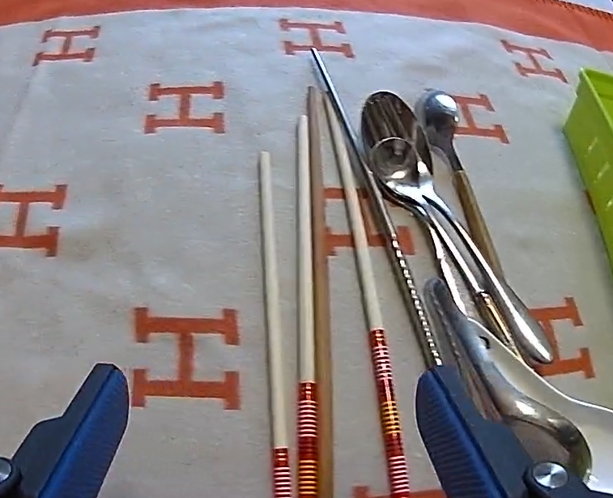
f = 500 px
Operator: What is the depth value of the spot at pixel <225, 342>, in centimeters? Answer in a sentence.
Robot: Measured from the camera, the spot at pixel <225, 342> is 20.9 cm away.
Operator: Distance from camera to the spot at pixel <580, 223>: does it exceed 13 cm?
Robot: Yes
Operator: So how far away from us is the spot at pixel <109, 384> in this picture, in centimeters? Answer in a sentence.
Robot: From the viewpoint of this photo, the spot at pixel <109, 384> is 10.3 cm away.
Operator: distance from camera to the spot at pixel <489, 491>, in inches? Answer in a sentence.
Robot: The spot at pixel <489, 491> lies at roughly 3.0 in from the camera.
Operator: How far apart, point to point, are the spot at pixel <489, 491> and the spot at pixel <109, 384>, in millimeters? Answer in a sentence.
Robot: The distance of the spot at pixel <489, 491> from the spot at pixel <109, 384> is about 82 mm.
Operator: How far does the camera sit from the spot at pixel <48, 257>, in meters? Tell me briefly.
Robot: The depth of the spot at pixel <48, 257> is 0.219 m.
